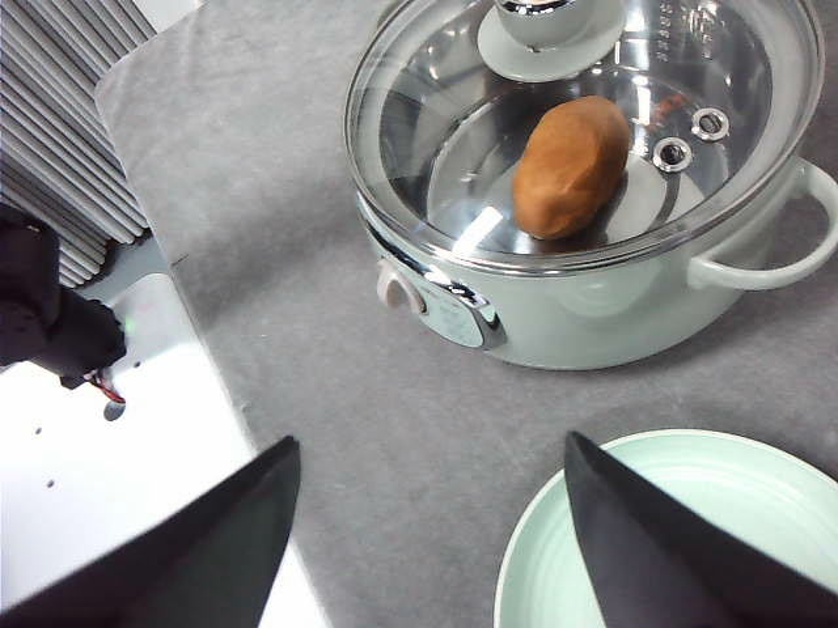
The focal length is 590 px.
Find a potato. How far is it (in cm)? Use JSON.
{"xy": [571, 166], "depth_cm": 32.8}
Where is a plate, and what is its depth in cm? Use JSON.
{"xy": [749, 487], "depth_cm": 31.7}
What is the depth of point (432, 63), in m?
0.39
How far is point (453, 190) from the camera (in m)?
0.42
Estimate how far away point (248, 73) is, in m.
0.61
